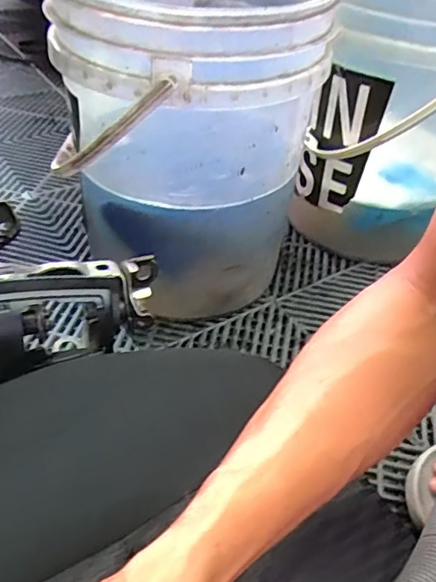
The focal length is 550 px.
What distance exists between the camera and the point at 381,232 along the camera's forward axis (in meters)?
0.775

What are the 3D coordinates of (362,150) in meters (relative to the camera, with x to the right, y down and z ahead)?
(0.182, -0.176, 0.693)

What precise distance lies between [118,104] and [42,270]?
0.179m

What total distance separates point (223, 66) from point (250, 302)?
1.114 ft

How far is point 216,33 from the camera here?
459 millimetres

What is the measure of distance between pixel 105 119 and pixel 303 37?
0.660 ft

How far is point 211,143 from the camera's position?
1.757ft

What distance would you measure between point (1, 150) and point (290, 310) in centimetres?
62.1

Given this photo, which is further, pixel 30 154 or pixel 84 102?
pixel 30 154

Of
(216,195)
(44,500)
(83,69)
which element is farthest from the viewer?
(216,195)

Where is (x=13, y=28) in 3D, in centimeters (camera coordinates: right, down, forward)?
(-54.6, -70.3, 147.2)

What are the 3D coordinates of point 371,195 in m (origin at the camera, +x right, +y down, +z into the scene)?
(0.212, -0.132, 0.762)

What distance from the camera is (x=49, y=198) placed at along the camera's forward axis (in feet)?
2.947

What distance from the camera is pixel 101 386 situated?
45.4 cm

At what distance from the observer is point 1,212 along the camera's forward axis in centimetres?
65.1

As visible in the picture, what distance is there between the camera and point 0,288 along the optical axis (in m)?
0.420

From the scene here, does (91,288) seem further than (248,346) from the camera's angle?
No

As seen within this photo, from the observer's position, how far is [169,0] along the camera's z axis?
695 millimetres

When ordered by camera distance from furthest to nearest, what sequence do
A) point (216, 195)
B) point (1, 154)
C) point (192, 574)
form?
point (1, 154)
point (216, 195)
point (192, 574)

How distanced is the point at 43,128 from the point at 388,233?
0.702 m

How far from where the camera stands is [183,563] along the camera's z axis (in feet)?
0.832

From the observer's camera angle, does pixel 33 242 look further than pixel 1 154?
No

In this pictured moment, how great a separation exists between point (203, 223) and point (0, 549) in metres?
0.360
